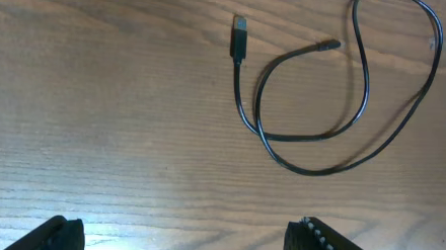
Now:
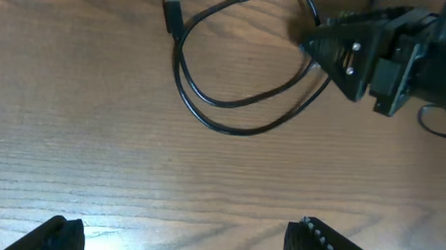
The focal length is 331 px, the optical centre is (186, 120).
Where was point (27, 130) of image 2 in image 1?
[24, 139]
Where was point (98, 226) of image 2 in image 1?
[95, 234]
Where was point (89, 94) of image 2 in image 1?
[86, 103]
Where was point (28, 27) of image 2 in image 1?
[25, 37]
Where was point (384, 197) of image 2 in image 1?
[380, 203]
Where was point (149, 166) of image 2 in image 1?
[146, 174]
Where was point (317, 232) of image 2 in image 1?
on the gripper
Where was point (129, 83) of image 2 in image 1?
[125, 92]
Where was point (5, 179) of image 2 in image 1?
[2, 188]
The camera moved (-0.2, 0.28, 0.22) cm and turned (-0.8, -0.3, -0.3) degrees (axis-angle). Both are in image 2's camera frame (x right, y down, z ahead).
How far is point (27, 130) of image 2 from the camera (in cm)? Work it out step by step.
In image 1: (24, 139)
Lens distortion: small
Without the rotation = (24, 139) rotated by (0.8, 0.3, 0.3) degrees = (26, 133)
Parallax in y = 133 - 130 = 3 px, too small to triangulate
Estimated depth ≈ 26.1 cm
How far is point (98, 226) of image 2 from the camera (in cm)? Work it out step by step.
In image 1: (95, 234)
Lens distortion: small
Without the rotation = (95, 234) rotated by (0.8, 0.3, 0.3) degrees = (97, 228)
Parallax in y = 228 - 226 = 2 px, too small to triangulate
Estimated depth ≈ 28.1 cm
